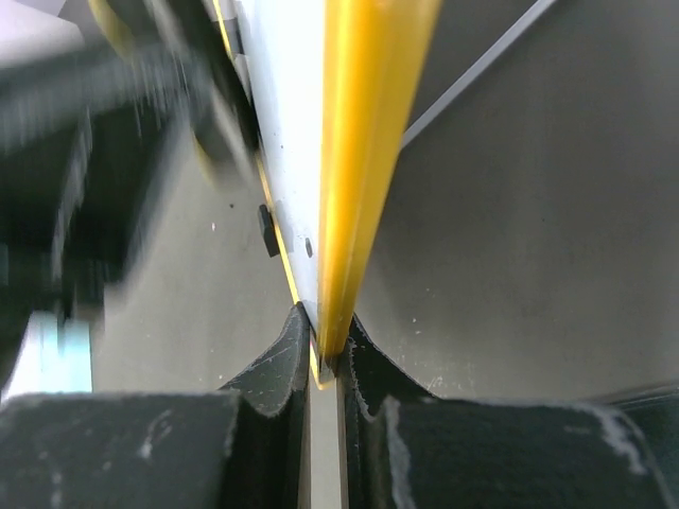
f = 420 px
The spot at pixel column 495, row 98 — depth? 15.9cm
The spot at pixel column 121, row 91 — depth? 10.2cm
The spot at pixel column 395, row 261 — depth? 19.0cm
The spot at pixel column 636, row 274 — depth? 12.7cm
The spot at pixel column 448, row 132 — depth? 17.3cm
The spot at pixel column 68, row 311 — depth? 13.2cm
